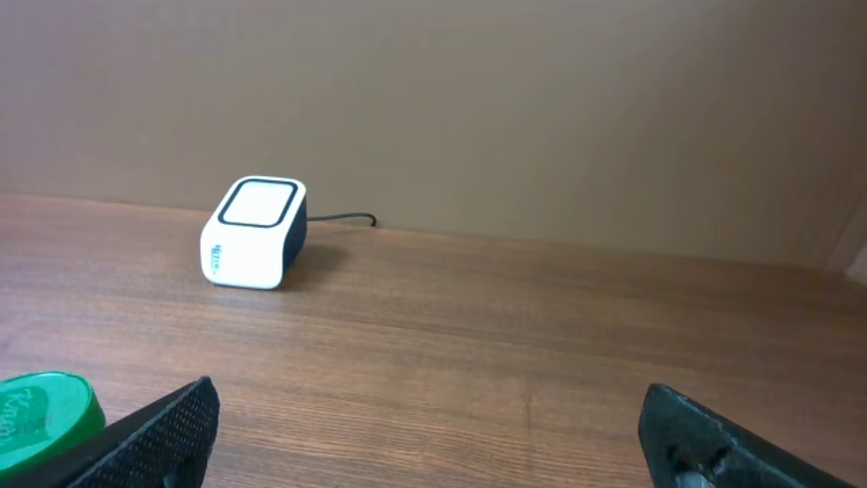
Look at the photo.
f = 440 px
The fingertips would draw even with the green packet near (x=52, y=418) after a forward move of 8.0 cm.
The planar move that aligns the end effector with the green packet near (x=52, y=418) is 17.9 cm left and 9.0 cm down.
